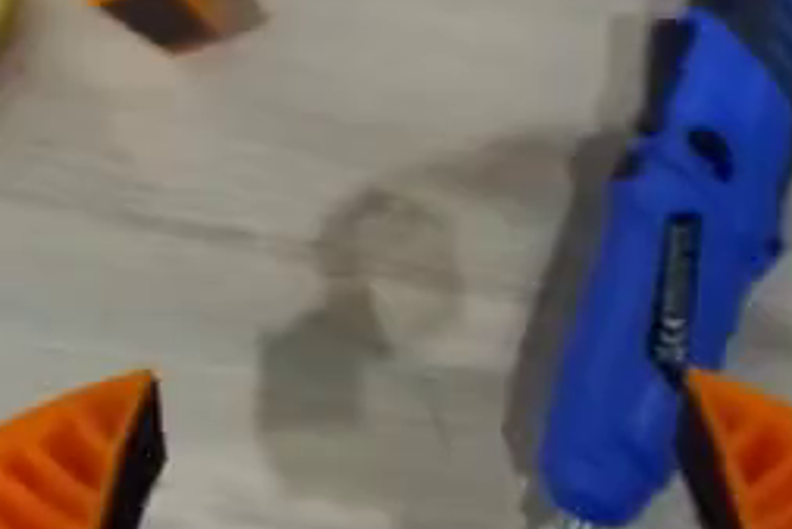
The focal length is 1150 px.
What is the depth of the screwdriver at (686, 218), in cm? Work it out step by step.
Physical span ≈ 5.3 cm
Edges: (605, 196), (780, 245)
Span in pixels = sqrt((780 - 605)^2 + (245 - 196)^2) = 182 px
Depth = focal length * physical span / span in pixels = 1150 * 5.3 / 182 = 33.5 cm
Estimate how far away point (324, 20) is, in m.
0.365
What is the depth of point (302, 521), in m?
0.383
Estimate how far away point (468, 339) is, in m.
0.376
